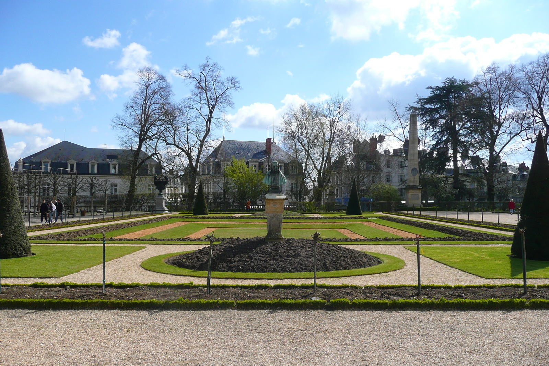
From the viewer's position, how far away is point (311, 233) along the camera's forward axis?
20.5m

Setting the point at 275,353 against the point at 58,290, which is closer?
the point at 275,353

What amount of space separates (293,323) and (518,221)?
10981 millimetres

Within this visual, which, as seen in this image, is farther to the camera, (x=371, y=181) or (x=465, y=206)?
(x=371, y=181)

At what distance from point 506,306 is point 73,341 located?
24.4 feet

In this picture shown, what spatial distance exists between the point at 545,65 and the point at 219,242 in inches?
1730

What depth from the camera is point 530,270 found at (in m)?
10.3

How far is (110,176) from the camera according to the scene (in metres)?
59.0

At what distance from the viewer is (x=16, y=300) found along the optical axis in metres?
6.84

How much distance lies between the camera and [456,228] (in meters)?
21.1

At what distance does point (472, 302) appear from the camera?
6906mm

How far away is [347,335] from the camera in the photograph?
5512 millimetres

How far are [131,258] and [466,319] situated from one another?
10104 millimetres

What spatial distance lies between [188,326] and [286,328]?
1.57 meters

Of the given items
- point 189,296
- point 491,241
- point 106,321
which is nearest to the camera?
point 106,321

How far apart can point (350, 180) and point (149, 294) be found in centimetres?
4308

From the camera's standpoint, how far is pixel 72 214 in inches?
1300

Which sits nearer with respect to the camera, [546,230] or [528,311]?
[528,311]

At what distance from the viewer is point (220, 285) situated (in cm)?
807

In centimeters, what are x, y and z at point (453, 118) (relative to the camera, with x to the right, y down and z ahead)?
(2332, -836, 4756)

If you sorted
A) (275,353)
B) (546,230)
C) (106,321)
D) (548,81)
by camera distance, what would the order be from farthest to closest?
(548,81), (546,230), (106,321), (275,353)

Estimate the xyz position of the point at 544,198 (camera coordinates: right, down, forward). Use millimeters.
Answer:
(8682, 496, 11727)

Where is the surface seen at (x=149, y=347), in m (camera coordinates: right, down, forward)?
(-1.70, 2.24, 4.96)
